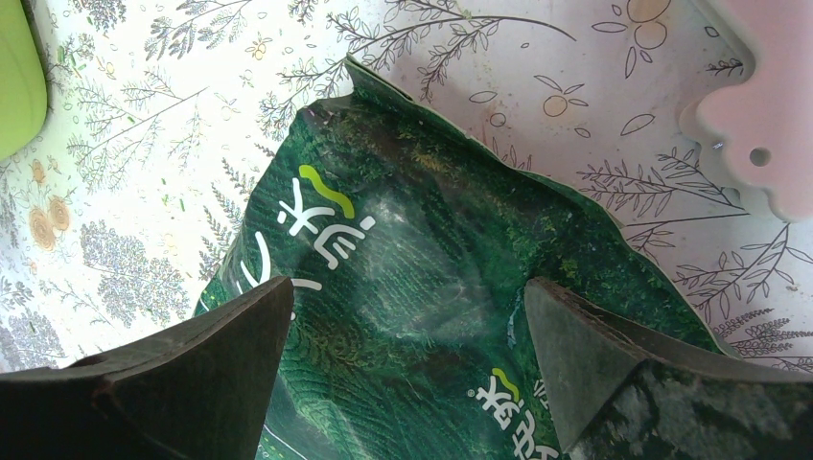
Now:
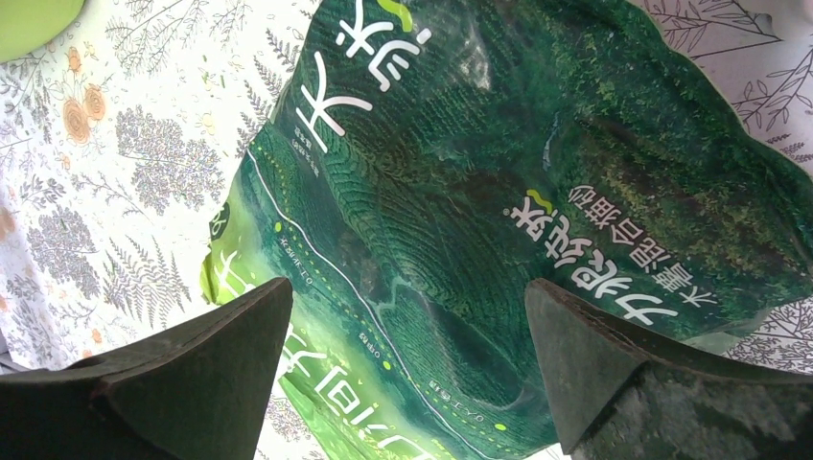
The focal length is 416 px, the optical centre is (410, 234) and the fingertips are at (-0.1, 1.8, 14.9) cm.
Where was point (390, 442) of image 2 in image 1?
out of view
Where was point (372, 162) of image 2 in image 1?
[324, 347]
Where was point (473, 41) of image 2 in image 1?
[420, 229]
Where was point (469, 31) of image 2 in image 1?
[415, 219]
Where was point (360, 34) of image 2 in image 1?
[302, 215]
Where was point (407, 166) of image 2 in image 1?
[362, 347]
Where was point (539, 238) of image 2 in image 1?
[506, 427]
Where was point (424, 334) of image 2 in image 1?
out of view
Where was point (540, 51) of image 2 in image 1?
[494, 236]
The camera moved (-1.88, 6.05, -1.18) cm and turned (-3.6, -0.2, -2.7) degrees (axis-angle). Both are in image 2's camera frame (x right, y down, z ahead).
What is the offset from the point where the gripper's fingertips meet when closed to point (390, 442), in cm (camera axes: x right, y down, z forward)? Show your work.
In image 1: out of view, so can't triangulate
Depth by eye ~ 22.5 cm
Right of the camera = (x - centre x) * depth / focal length = (390 - 410) * 22.5 / 416 = -1.1 cm
Down from the camera = (y - centre y) * depth / focal length = (442 - 234) * 22.5 / 416 = 11.2 cm
From the fingertips = (right, down, depth) - fingertips = (-1.1, 11.2, 22.5) - (-0.1, 1.8, 14.9) = (-1.0, 9.4, 7.6) cm
Between the fingers? no
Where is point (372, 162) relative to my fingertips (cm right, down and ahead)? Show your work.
In image 1: (324, 347)
Lens distortion: small
Corrected for the turn = (324, 347) rotated by (3.6, 0.2, 2.7) degrees = (322, 315)
Shift in y = 315 - 162 = 153 px
Pixels from centre = 315 - 234 = 81 px
Depth = (focal length * move down - pixels from centre * move ahead) / shift = (416 * 6.05 - 81 * (-1.18)) / 153 = (2516.8 - (-95.58)) / 153 = 2612.38 / 153 = 17.1 cm
Right of the camera = (x - centre x) * depth / focal length = (372 - 410) * 17.1 / 416 = -1.6 cm
Down from the camera = (y - centre y) * depth / focal length = (162 - 234) * 17.1 / 416 = -3.0 cm
From the fingertips = (right, down, depth) - fingertips = (-1.6, -3.0, 17.1) - (-0.1, 1.8, 14.9) = (-1.5, -4.8, 2.2) cm
Between the fingers? no
